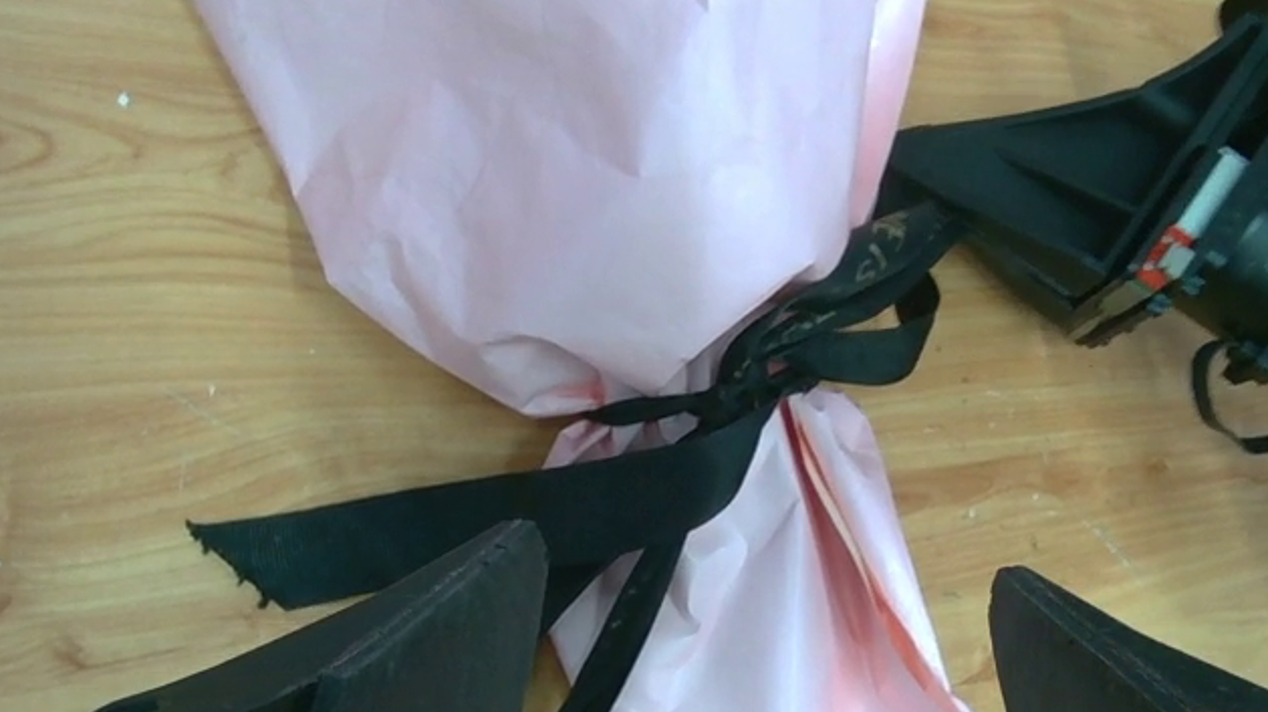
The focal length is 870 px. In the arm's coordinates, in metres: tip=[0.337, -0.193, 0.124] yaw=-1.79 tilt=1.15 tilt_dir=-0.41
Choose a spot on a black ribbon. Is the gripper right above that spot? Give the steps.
Black ribbon: at (613, 507)
Spot straight below the gripper: (639, 611)
Gap right in the image ≈ -0.011 m
Gap up in the image ≈ 0.024 m
Image right, in the arm's axes = (cos(yaw), sin(yaw)) = (cos(-1.79), sin(-1.79)) = (-0.217, -0.976)
Image up, in the arm's axes = (-sin(yaw), cos(yaw)) = (0.976, -0.217)
Move = gap right * image right + gap up * image up = -0.011 * (-0.217, -0.976) + 0.024 * (0.976, -0.217) = (0.026, 0.006) m
Target = tip + move = (0.337, -0.193) + (0.026, 0.006) = (0.363, -0.187) m
Length of the move = sqrt(0.026^2 + 0.006^2) = 0.027 m
Lined up (within 0.02 m)? 0.027 >= 0.02, so no
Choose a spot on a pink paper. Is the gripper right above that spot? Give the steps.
Pink paper: at (579, 150)
Spot straight below the gripper: (639, 611)
Gap right in the image ≈ -0.033 m
Gap up in the image ≈ 0.087 m
Image right, in the arm's axes = (cos(yaw), sin(yaw)) = (cos(-1.79), sin(-1.79)) = (-0.217, -0.976)
Image up, in the arm's axes = (-sin(yaw), cos(yaw)) = (0.976, -0.217)
Move = gap right * image right + gap up * image up = -0.033 * (-0.217, -0.976) + 0.087 * (0.976, -0.217) = (0.092, 0.013) m
Target = tip + move = (0.337, -0.193) + (0.092, 0.013) = (0.429, -0.180) m
Length of the move = sqrt(0.092^2 + 0.013^2) = 0.093 m
Lined up (within 0.02 m)? 0.093 >= 0.02, so no
